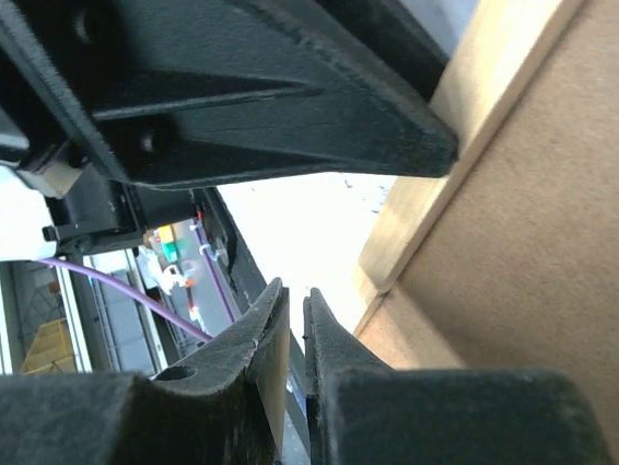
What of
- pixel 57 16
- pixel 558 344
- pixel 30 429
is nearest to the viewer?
pixel 30 429

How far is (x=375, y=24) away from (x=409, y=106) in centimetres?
2.4

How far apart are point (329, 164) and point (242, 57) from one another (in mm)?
34

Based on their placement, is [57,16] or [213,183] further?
[213,183]

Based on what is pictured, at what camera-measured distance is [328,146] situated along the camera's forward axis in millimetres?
107

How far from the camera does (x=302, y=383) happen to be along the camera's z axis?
1.074 feet

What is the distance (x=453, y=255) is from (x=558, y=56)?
0.060 meters

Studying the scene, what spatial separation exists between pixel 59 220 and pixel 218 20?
34.5 cm

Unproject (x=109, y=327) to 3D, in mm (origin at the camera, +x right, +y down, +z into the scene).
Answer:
(-911, 434, 1946)

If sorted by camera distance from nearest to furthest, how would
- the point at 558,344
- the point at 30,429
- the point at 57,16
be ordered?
the point at 30,429, the point at 57,16, the point at 558,344

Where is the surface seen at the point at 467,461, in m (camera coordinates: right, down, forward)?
(0.011, 0.016, 0.030)

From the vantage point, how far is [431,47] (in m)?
0.105

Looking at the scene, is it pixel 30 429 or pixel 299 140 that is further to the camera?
pixel 299 140

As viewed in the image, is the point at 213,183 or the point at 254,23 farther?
the point at 213,183

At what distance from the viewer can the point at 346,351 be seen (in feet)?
0.287

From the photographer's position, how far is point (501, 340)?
0.118 meters

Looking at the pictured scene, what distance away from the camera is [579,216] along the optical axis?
3.47 inches

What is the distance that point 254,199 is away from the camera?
1.007 feet

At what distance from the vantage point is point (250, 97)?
0.095 meters

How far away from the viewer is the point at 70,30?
0.082 meters

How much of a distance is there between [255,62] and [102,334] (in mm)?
2107

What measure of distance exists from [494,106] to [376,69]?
0.026 m

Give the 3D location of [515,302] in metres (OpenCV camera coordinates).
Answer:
(0.053, 0.018, 0.110)
